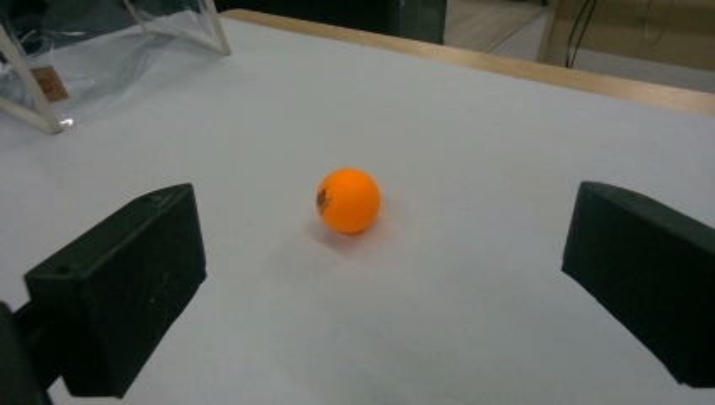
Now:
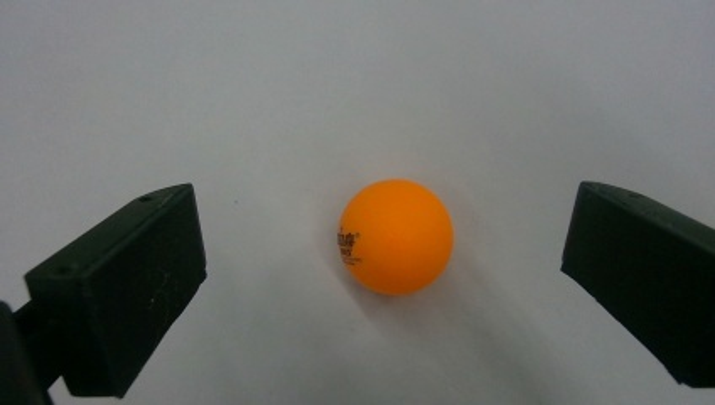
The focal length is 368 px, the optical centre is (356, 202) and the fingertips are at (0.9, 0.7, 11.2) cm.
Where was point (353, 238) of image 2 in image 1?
[325, 190]
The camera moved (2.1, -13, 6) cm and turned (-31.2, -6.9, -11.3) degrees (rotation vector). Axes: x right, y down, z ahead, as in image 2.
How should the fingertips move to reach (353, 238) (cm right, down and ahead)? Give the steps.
Match in image 1: (325, 190)
Lens distortion: small
Corrected for the turn = (325, 190) rotated by (31.2, 6.9, 11.3) degrees = (395, -39)
Disparity in y = -39 - 238 = -277 px
Pixels from centre = -39 - 202 = -241 px
Depth = (focal length * move down - pixels from centre * move ahead) / disparity = (368 * (-13) - (-241) * 6) / (-277) = (-4784 - (-1446)) / (-277) = -3338 / (-277) = 12.1 cm
Right of the camera = (x - centre x) * depth / focal length = (353 - 356) * 12.1 / 368 = -0.1 cm
Down from the camera = (y - centre y) * depth / focal length = (238 - 202) * 12.1 / 368 = 1.2 cm
Offset = (right, down, depth) - fingertips = (-0.1, 1.2, 12.1) - (0.9, 0.7, 11.2) = (-1.0, 0.5, 0.9) cm
If I closed now, would that point be between the fingertips? maybe
